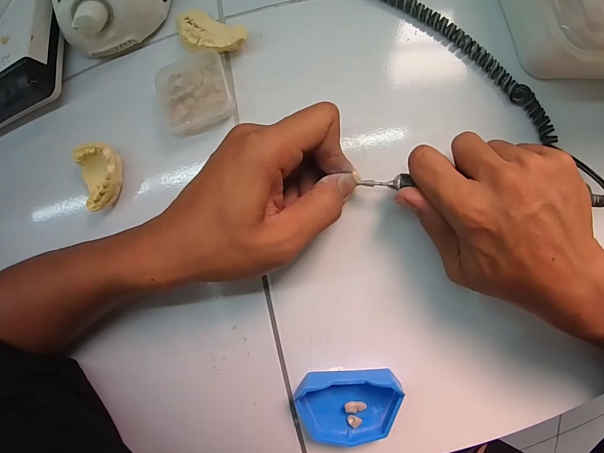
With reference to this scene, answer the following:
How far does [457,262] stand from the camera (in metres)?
0.214

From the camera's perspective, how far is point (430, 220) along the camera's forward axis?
0.218 meters

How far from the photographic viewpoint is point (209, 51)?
0.830 feet

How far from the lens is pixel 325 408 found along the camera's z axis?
0.264 meters

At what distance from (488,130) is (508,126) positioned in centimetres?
1.8

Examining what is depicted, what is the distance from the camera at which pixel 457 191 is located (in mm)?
193

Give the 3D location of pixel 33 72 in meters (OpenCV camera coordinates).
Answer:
(-0.228, -0.127, 0.229)

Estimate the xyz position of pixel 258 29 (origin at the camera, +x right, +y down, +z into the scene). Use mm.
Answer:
(-35, -157, 263)

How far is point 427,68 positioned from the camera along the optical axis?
0.829 ft

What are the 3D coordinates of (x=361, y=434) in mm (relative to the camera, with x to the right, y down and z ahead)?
(47, 168, 259)

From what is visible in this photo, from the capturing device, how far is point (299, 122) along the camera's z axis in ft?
0.649

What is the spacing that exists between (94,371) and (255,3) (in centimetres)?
36.6

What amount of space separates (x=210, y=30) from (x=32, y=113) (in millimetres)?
197

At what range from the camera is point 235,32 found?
0.803ft

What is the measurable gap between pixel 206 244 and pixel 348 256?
0.109m

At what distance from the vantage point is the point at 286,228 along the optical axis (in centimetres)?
20.2

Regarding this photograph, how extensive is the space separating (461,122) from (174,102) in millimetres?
217
